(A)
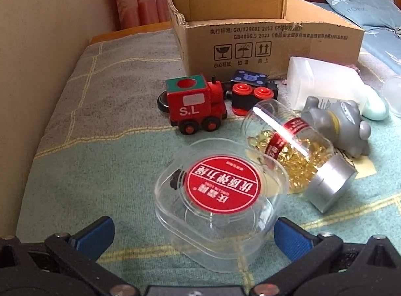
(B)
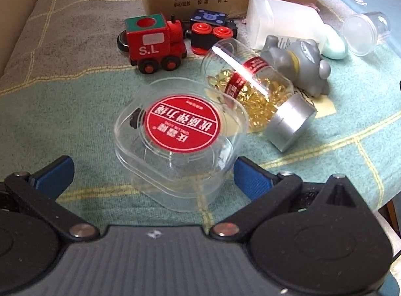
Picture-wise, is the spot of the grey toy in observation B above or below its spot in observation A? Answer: above
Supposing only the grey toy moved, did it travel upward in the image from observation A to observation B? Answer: yes
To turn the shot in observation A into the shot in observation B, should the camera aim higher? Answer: no
